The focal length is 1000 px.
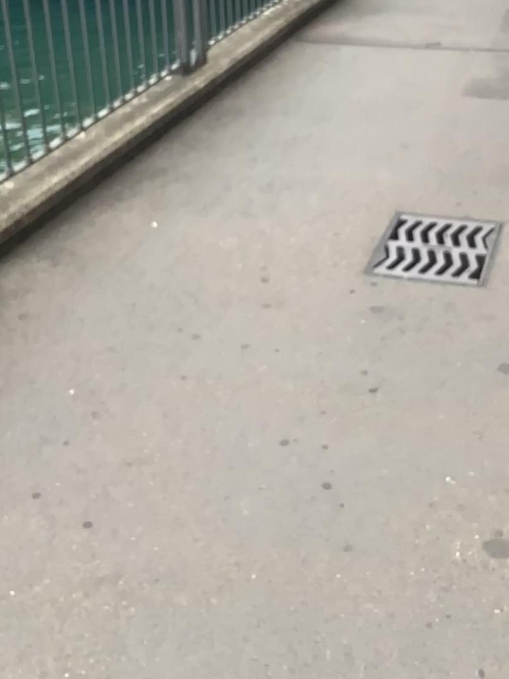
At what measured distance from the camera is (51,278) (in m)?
3.40

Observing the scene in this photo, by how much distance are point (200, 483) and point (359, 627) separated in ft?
1.89

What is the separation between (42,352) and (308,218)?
128 centimetres

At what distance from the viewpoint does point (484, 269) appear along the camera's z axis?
11.1ft

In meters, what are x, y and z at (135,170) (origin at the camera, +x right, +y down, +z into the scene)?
(-0.52, -0.73, 4.30)

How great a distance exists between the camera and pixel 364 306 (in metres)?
3.18

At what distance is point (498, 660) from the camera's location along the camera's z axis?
1.92 metres

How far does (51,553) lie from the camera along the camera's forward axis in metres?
2.22

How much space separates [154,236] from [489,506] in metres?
1.82

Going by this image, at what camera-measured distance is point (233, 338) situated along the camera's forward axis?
9.89 ft

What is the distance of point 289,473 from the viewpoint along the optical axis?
8.01ft

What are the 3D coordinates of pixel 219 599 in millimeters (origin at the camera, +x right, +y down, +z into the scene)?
(-70, 523, 2090)

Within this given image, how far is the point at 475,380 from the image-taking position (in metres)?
2.77

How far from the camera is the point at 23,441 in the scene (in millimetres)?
2586

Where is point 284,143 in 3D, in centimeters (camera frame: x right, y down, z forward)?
(14, -90, 452)
